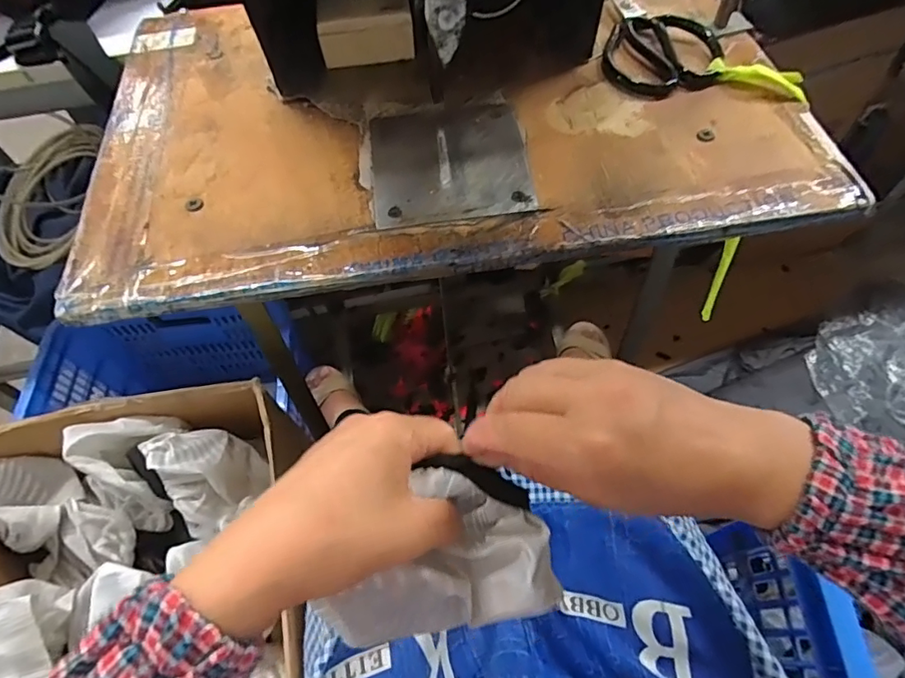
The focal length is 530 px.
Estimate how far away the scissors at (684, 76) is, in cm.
47.9
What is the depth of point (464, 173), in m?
0.434
